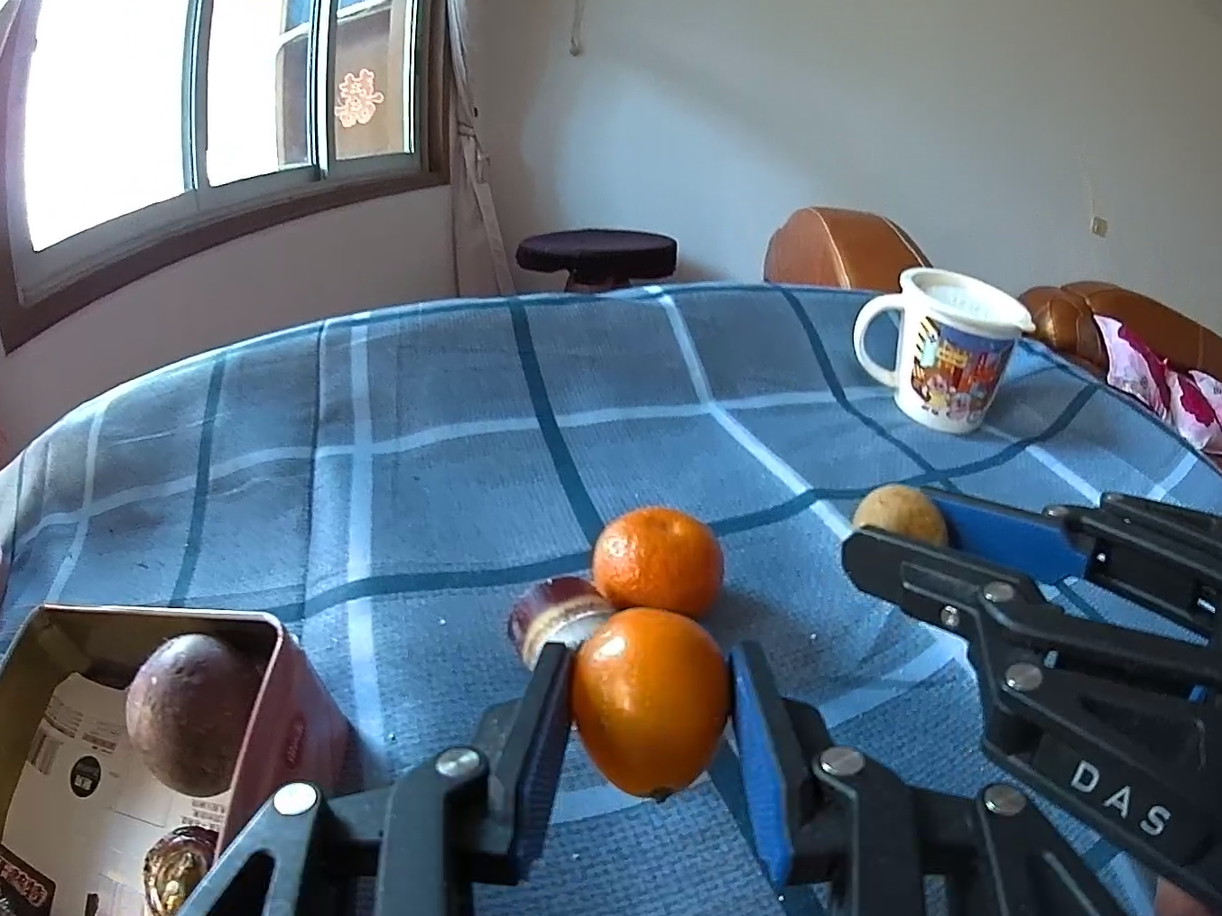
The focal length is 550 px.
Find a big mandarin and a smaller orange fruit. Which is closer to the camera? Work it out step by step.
Big mandarin: pixel (648, 680), depth ≈ 10.2 cm
Smaller orange fruit: pixel (658, 557), depth ≈ 18.3 cm
Comparison: 10.2 < 18.3
Answer: big mandarin
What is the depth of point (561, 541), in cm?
23.5
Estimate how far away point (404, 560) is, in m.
0.210
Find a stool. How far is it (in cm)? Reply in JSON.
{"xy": [598, 260], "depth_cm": 178.0}
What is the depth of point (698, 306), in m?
0.361
